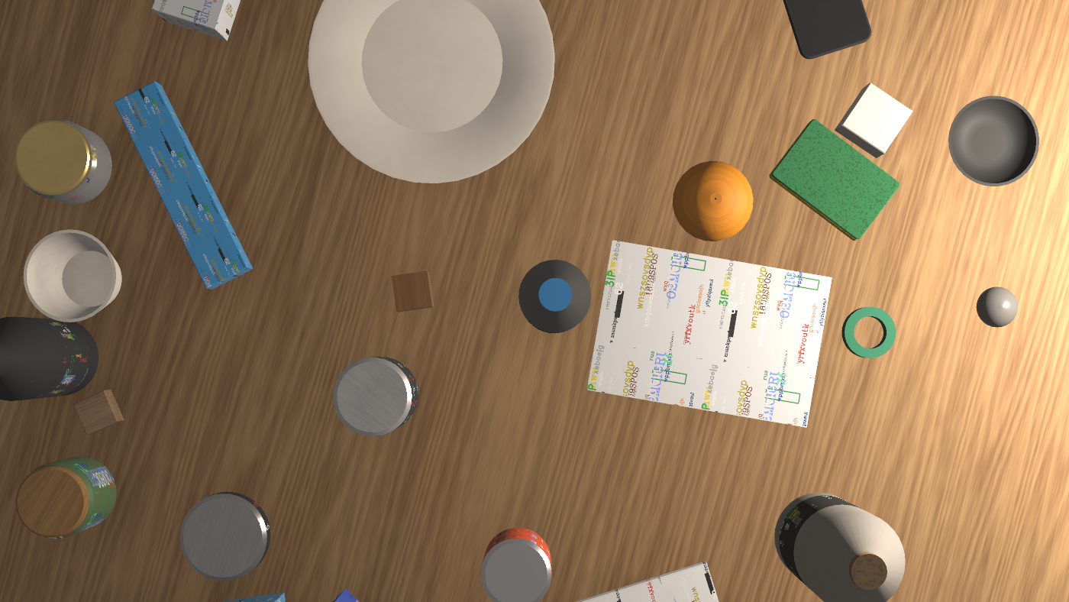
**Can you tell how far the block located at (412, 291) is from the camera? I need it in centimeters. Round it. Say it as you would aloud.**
Two hundred centimetres.

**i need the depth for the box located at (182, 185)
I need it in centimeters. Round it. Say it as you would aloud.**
Two hundred centimetres.

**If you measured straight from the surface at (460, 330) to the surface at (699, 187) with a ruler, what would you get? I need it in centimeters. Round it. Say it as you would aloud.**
Twenty-eight centimetres.

